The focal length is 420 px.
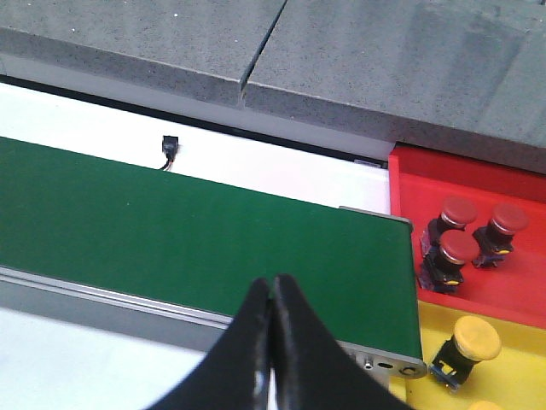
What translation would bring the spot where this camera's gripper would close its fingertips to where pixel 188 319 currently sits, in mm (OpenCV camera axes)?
(-70, 70, 228)

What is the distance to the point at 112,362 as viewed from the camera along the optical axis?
0.368 metres

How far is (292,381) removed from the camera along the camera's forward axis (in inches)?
2.71

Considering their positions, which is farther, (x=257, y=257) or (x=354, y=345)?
(x=257, y=257)

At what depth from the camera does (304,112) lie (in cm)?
56.4

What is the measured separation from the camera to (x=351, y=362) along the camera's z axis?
0.242 feet

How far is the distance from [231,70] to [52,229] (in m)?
0.306

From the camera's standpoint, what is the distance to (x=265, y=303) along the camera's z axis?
0.311ft

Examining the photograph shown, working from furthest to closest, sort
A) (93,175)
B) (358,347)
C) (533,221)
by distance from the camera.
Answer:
1. (533,221)
2. (93,175)
3. (358,347)

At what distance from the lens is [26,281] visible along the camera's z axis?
13.69 inches

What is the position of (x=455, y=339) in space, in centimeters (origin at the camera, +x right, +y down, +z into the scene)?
(15.3, 11.9, 35.1)

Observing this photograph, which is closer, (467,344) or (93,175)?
(467,344)

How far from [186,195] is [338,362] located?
0.365m

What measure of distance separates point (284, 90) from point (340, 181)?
0.144 m

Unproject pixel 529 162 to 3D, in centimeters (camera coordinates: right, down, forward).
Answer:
(33.5, -4.2, 54.9)

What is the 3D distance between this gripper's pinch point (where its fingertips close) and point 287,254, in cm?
27.4

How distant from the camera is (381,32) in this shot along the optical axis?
2.367 ft

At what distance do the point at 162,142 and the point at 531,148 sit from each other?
475 mm

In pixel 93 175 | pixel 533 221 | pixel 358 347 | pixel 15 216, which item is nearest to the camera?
pixel 358 347

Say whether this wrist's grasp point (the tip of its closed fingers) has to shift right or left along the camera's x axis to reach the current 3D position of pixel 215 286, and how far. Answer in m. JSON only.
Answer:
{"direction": "left", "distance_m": 0.050}

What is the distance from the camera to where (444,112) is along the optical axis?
55.8 centimetres

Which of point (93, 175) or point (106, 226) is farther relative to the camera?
point (93, 175)

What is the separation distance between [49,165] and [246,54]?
12.09 inches

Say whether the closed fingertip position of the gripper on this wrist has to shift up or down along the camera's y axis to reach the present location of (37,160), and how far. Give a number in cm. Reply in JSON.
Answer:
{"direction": "up", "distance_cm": 6.8}

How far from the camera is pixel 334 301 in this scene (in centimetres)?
36.0

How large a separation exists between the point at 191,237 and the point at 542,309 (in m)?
0.387

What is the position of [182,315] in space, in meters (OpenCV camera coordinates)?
(-0.072, 0.098, 0.343)
